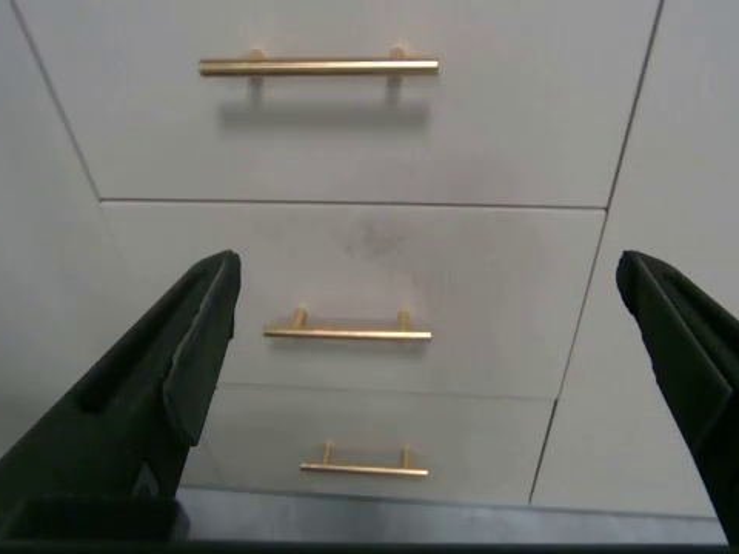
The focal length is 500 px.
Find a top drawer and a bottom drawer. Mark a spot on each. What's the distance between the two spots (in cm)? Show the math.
Top drawer: at (494, 133), depth ≈ 34.2 cm
Bottom drawer: at (470, 437), depth ≈ 57.9 cm
Offset in the image plane ≈ 28.6 cm
Depth offset = 57.9 - 34.2 = 23.7 cm
Distance = √(offset in the image plane² + depth offset²) = √(28.6² + 23.7²) = 37.1 cm
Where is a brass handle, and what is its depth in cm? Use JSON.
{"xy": [402, 470], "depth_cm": 59.5}
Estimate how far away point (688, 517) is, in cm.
73.0
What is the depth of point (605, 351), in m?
0.476
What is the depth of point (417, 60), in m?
0.291
